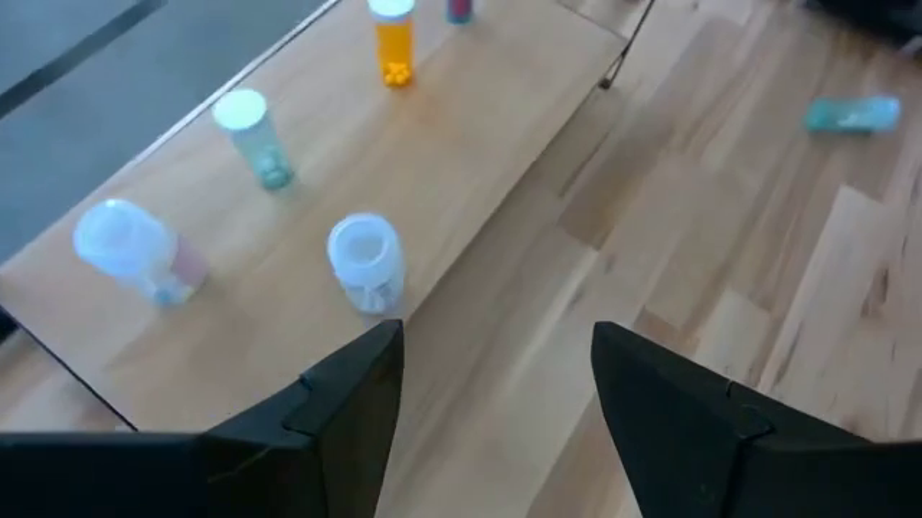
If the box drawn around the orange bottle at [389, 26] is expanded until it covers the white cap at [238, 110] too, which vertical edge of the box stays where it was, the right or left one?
Right.
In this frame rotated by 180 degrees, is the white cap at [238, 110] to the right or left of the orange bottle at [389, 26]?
Right.
